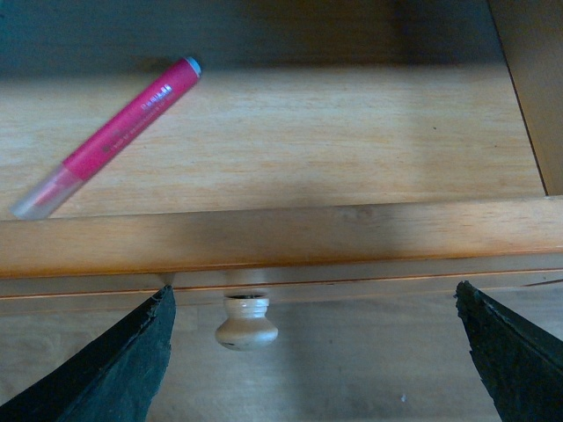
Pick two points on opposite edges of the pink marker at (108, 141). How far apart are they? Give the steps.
Real size ≈ 1.6 cm
Edge pixels: (98, 130), (118, 152)
Size in the image = √((118 - 98)² + (152 - 130)²) = 30 px
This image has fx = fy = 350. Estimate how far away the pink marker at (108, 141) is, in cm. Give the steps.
Distance = focal length · real size / size in the image = 350 · 1.6 / 30 = 18.7 cm
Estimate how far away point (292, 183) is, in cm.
19.6
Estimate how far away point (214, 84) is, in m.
0.216
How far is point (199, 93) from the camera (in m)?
0.214
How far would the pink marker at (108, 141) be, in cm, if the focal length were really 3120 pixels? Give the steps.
Distance = focal length · real size / size in the image = 3120 · 1.6 / 30 = 166.4 cm
